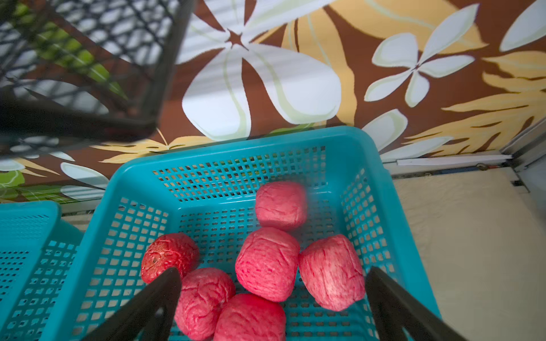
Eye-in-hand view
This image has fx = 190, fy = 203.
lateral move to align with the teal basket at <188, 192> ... Left by 13.9cm
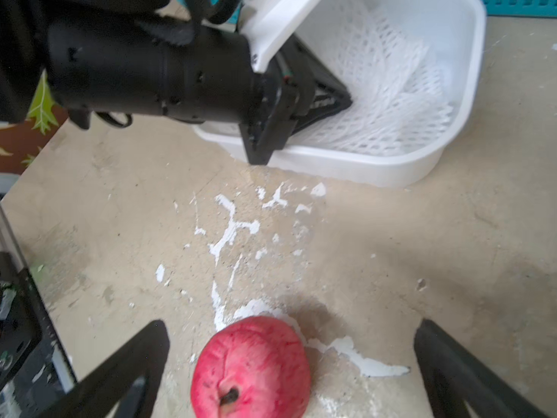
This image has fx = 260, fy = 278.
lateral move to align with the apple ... Left by 2.2cm
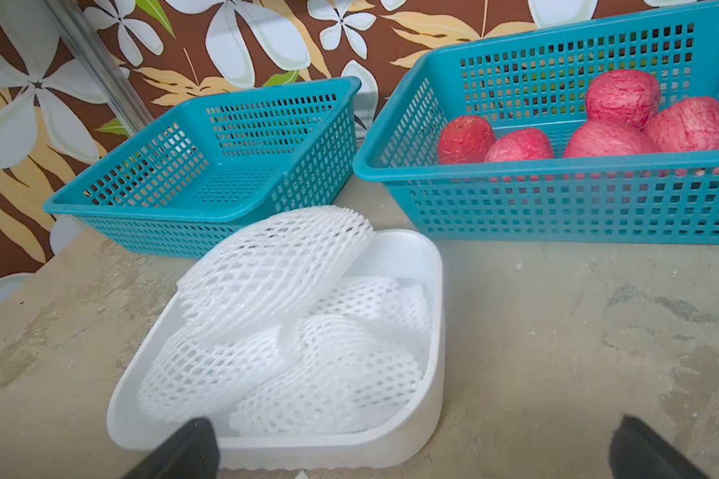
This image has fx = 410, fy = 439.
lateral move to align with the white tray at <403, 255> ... Left by 0.9cm
